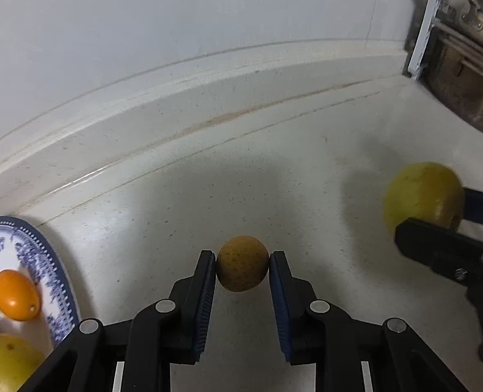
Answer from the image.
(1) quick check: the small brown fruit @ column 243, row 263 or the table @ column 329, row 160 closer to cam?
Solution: small brown fruit
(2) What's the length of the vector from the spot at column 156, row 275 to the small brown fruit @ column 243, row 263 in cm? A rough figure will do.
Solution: 6
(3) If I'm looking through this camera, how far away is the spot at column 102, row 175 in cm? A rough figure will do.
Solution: 19
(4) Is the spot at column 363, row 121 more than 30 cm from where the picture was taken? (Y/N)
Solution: N.
